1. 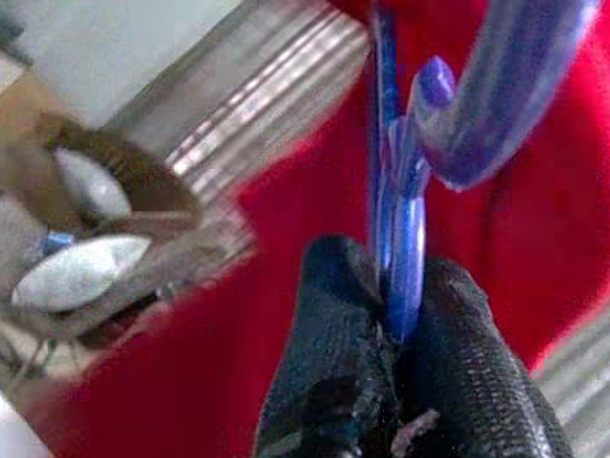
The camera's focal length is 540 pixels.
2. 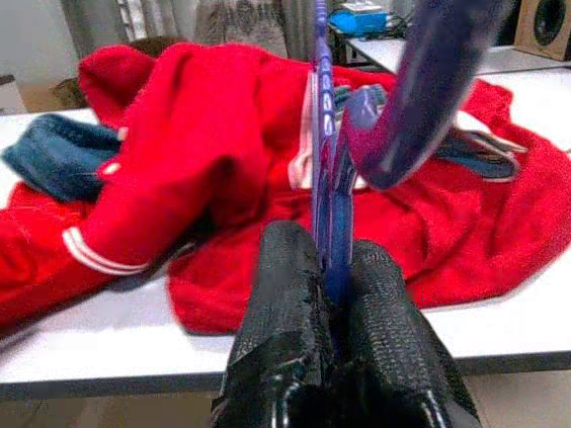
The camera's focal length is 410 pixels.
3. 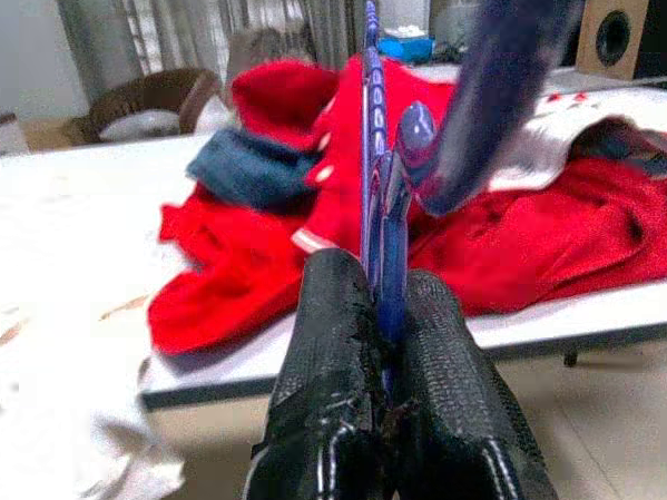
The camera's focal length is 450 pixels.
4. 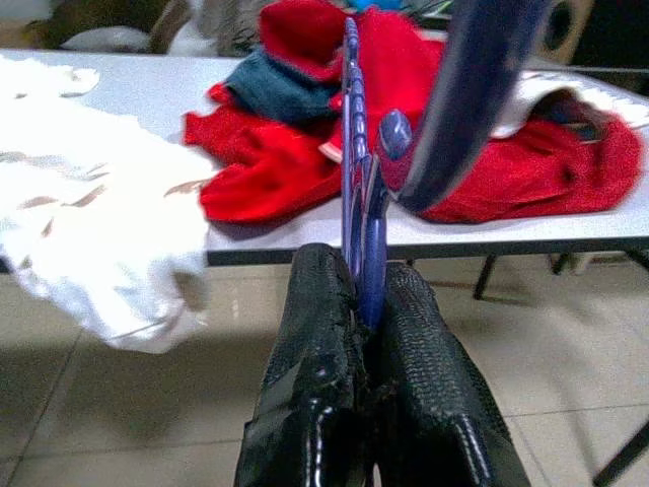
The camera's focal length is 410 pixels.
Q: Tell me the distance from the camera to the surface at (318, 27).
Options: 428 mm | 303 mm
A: 428 mm
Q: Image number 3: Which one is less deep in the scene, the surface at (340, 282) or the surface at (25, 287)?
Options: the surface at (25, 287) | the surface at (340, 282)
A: the surface at (340, 282)
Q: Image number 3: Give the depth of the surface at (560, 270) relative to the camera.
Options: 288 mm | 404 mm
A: 288 mm
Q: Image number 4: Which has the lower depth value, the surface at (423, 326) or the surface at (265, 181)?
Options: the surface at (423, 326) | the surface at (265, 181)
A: the surface at (423, 326)
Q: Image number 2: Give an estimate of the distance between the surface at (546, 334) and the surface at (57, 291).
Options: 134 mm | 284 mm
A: 284 mm
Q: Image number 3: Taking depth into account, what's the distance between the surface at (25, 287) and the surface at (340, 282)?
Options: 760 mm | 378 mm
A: 378 mm
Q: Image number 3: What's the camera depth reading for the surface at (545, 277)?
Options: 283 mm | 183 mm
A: 283 mm
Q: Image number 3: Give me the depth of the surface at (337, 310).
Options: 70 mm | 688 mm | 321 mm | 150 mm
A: 70 mm
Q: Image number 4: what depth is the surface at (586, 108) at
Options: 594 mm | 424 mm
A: 424 mm
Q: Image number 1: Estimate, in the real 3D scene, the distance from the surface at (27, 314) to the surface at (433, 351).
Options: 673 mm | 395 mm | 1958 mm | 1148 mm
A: 1148 mm
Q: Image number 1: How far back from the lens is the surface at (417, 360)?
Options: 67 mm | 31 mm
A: 67 mm
